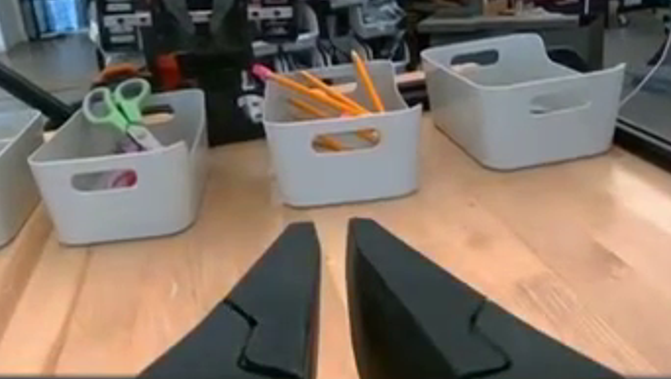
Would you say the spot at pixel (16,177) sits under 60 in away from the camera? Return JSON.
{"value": true}
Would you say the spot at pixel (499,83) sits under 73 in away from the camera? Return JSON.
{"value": true}
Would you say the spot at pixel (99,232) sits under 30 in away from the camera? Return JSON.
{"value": true}
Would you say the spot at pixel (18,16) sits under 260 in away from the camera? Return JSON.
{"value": true}
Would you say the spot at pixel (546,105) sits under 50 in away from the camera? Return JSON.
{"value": true}
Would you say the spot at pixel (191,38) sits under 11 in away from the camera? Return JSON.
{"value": false}
